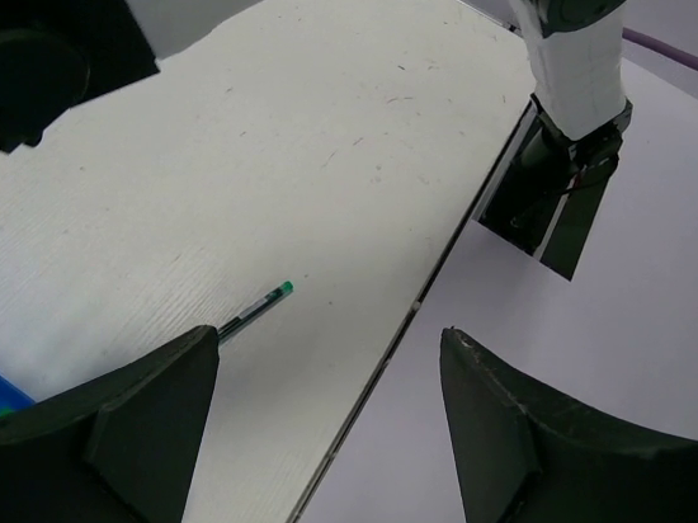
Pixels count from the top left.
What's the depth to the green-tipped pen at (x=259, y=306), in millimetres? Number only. 447
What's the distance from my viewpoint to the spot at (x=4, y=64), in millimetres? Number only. 150
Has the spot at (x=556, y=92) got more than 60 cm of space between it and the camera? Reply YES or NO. NO
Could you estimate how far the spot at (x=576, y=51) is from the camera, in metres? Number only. 0.333
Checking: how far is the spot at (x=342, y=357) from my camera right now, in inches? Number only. 17.7
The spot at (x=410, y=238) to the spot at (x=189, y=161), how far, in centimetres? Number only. 23.9
